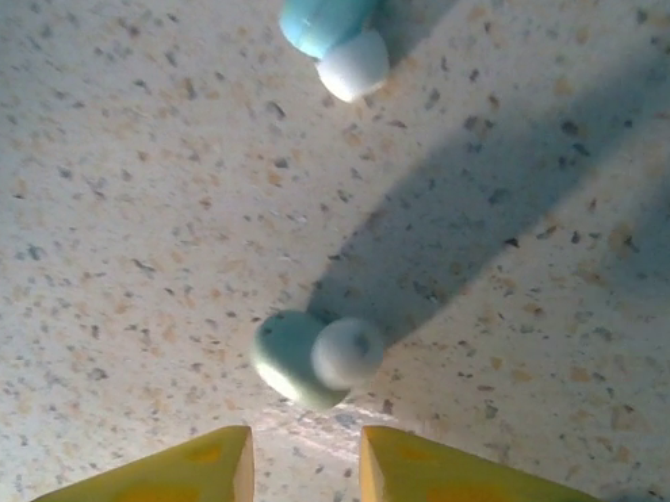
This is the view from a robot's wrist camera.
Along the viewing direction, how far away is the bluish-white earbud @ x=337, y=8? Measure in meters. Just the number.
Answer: 0.086
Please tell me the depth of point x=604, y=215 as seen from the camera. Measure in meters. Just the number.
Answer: 0.087
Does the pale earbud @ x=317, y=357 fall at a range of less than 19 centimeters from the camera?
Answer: yes
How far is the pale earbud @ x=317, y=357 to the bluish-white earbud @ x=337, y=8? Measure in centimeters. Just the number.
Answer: 6.0
